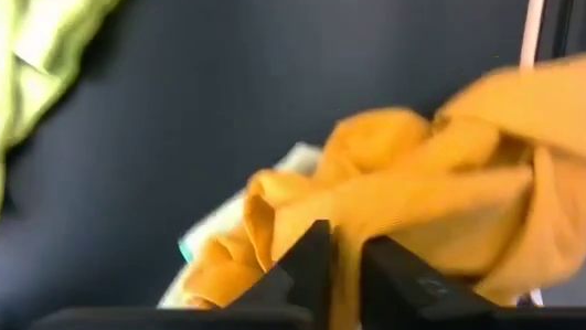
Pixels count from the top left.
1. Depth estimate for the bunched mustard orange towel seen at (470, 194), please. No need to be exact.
10 cm.
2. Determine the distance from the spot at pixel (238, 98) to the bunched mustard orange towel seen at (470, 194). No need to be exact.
15 cm.
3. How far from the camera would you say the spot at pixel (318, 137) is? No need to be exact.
21 cm.
